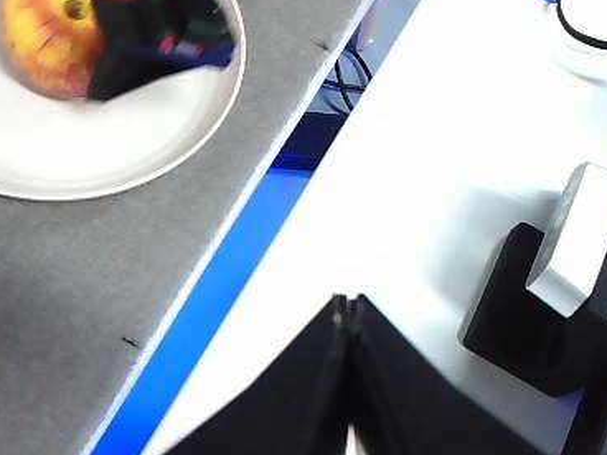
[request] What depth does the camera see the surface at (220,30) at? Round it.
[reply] ~36 cm
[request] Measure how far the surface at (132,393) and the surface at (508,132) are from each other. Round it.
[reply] ~28 cm
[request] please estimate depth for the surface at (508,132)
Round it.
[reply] ~48 cm
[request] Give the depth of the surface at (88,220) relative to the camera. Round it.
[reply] ~41 cm
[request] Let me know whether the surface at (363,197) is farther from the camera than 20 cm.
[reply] yes
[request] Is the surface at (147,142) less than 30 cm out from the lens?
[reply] no
